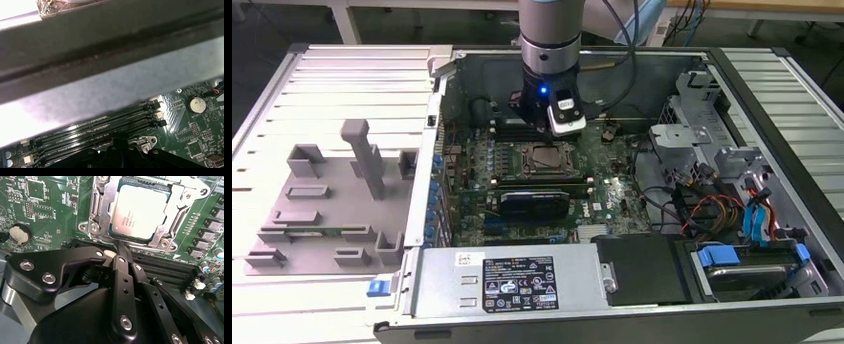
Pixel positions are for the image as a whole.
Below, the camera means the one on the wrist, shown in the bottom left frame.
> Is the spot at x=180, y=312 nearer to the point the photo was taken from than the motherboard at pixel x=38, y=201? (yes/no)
Yes.
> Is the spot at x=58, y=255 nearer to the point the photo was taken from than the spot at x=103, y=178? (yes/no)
Yes.
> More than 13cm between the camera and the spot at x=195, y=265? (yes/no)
Yes.
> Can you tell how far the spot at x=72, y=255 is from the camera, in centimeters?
Around 9.4cm.
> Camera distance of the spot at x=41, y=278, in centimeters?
Around 6.8cm.
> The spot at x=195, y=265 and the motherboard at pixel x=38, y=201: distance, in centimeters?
Around 17.7cm.
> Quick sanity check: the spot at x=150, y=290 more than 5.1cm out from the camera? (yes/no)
Yes.
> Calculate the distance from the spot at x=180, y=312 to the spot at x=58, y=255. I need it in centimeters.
Around 8.5cm.
